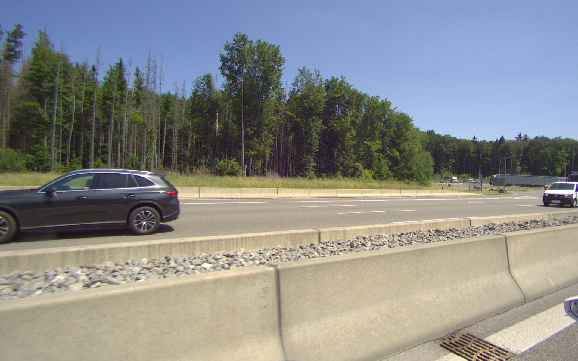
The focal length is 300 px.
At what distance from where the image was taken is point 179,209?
8155mm

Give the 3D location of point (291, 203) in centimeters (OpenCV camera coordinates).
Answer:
(2, 124, 1838)

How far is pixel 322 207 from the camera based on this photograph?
52.6 feet

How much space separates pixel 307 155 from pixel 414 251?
59776 millimetres

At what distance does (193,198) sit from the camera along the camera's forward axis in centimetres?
832

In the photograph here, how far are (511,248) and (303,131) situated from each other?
197ft

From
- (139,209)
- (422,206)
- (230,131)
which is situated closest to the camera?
(139,209)

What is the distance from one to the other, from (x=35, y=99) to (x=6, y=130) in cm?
784

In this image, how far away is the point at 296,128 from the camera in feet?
227

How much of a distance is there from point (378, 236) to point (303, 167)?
6053 cm

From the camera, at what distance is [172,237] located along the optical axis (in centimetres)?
717

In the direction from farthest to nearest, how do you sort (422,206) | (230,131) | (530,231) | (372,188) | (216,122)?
1. (230,131)
2. (216,122)
3. (372,188)
4. (422,206)
5. (530,231)

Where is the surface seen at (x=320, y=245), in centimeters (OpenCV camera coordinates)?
(35, 73, 356)

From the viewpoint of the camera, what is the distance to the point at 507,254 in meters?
4.07

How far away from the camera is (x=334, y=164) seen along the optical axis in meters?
72.1

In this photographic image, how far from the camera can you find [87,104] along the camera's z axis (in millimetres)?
53891

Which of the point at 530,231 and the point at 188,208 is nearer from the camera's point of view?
the point at 530,231

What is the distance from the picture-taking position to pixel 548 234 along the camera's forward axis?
476 centimetres

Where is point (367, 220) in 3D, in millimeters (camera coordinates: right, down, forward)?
(2909, 1367, 11279)

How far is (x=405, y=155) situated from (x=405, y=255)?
76659mm

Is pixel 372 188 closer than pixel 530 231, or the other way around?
pixel 530 231

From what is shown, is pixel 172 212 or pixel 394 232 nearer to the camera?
pixel 394 232

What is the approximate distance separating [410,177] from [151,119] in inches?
2350
